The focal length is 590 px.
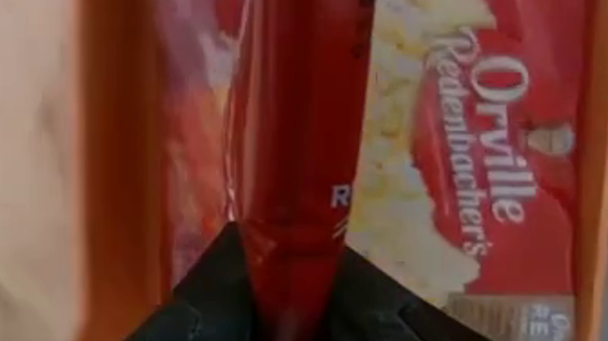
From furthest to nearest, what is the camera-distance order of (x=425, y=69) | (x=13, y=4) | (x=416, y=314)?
(x=13, y=4) → (x=425, y=69) → (x=416, y=314)

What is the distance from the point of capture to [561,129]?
19.3 cm

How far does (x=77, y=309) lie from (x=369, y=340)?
11.67 inches

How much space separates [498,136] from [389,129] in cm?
3.4

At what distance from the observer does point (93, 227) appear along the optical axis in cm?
23.8

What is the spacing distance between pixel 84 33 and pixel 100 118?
0.037 m

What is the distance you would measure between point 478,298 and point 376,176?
0.170ft

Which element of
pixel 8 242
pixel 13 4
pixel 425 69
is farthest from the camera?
pixel 8 242

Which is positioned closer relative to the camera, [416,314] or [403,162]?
[416,314]

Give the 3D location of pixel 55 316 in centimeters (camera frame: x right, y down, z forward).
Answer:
(-14.2, 8.4, 32.2)

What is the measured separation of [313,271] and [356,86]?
0.024 meters

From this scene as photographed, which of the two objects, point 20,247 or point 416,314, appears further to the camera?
point 20,247

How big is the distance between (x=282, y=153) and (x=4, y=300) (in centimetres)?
31.1

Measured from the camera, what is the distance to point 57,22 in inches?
11.44

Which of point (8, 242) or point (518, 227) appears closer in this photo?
point (518, 227)

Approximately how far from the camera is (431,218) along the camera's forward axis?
191 mm

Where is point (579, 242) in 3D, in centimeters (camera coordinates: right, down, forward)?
(8.5, 2.2, 19.8)

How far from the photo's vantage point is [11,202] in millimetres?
308

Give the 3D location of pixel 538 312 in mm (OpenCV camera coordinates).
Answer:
(73, 45, 201)

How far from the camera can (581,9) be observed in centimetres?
18.8

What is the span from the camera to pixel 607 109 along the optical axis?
0.618ft

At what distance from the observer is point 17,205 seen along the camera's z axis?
1.014 ft

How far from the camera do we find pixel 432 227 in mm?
192
